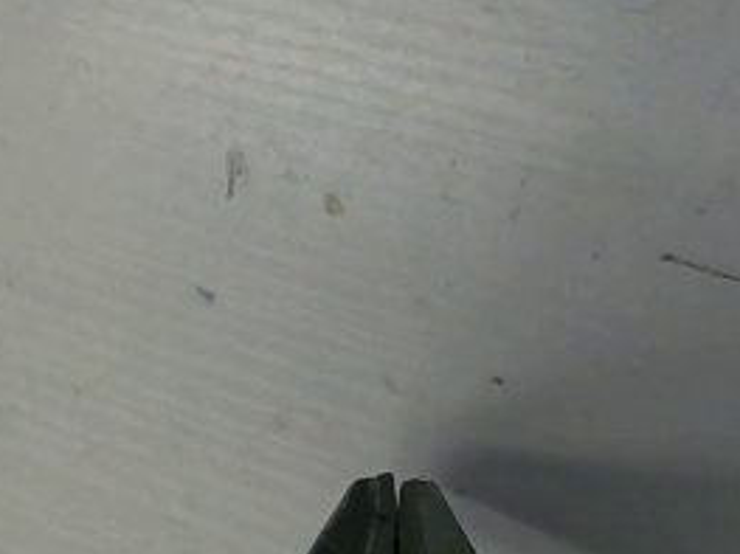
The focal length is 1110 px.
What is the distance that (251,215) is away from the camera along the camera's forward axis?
15.5 centimetres

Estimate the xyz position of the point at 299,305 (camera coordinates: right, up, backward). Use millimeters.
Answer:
(-10, -4, -157)

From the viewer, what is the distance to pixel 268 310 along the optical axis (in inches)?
6.29

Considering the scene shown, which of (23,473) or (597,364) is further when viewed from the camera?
(23,473)

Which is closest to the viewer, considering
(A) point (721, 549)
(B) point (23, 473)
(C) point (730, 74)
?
(C) point (730, 74)

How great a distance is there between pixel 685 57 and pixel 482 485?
6.5cm

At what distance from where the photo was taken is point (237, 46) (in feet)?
0.481

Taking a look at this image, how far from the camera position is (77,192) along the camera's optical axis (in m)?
0.168

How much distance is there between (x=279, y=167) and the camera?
0.150 metres

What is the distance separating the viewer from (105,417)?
0.183 metres

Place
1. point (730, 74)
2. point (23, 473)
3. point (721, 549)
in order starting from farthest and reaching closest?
point (23, 473)
point (721, 549)
point (730, 74)

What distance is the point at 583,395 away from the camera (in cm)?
14.2

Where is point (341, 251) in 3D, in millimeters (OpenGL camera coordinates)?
(-4, 3, -151)

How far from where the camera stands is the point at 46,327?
7.14 inches

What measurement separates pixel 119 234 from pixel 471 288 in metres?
0.056

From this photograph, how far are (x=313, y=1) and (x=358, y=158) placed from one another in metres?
0.020

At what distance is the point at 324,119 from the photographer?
145 mm

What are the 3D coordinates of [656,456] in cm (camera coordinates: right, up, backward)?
(3.7, -2.3, -14.0)

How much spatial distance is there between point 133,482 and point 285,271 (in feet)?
0.179

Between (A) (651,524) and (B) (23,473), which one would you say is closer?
(A) (651,524)
